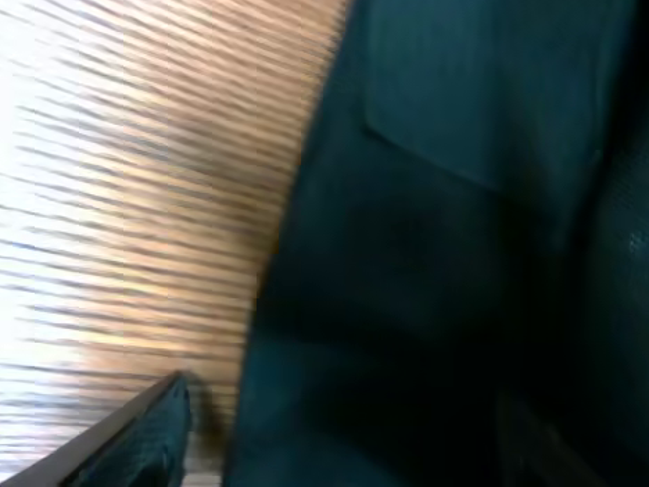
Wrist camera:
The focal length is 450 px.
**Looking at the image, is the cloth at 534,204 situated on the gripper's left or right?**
right

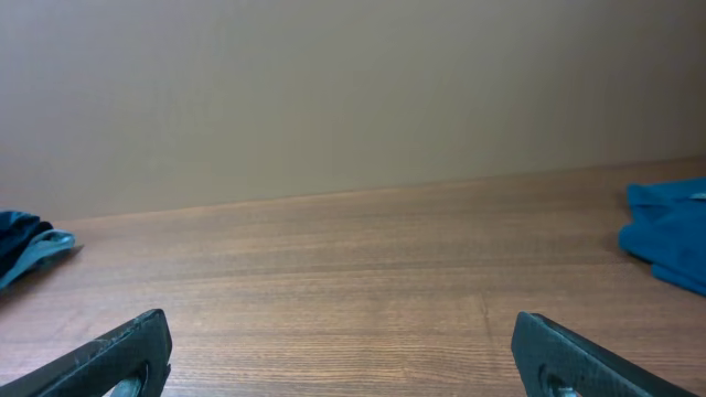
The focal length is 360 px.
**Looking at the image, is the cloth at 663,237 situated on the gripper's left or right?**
right

